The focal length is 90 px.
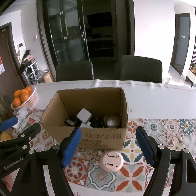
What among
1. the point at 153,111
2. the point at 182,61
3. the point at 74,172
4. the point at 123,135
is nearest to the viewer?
the point at 123,135

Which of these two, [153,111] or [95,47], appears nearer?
[153,111]

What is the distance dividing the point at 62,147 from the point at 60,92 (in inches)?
11.06

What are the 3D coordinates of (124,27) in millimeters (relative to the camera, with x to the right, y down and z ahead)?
(367, -1101, 1101)

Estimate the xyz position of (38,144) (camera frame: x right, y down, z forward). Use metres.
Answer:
(-0.279, 0.202, 0.319)

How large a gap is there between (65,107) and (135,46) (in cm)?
122.4

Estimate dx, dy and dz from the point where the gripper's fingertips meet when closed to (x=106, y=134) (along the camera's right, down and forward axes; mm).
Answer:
(2, 36, 65)

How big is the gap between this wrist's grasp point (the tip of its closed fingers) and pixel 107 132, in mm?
64

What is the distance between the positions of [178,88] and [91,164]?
26.54 inches

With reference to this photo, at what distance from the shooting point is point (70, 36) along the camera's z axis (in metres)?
1.275

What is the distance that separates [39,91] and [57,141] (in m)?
0.520

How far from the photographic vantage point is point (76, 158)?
10.57 inches

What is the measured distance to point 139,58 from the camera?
0.643m

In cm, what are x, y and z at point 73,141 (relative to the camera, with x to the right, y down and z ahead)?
(-2.6, 4.4, 8.7)

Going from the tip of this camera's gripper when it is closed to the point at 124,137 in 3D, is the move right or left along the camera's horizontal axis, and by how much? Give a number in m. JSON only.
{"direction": "right", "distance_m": 0.044}

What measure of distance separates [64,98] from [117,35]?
1.410m

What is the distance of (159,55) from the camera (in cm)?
105.3

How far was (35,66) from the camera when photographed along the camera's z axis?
1555 millimetres

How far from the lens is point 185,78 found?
67.86 inches

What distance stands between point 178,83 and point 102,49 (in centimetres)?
260.6

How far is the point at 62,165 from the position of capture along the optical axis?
0.182 ft

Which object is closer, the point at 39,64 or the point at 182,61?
the point at 39,64

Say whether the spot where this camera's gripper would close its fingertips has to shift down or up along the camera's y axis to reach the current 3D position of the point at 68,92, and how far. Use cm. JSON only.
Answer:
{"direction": "up", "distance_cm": 6.3}

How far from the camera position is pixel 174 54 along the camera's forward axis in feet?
7.399

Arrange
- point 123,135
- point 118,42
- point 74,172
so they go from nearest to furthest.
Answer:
1. point 123,135
2. point 74,172
3. point 118,42

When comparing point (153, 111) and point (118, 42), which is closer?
point (153, 111)

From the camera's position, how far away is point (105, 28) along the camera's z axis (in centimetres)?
234.7
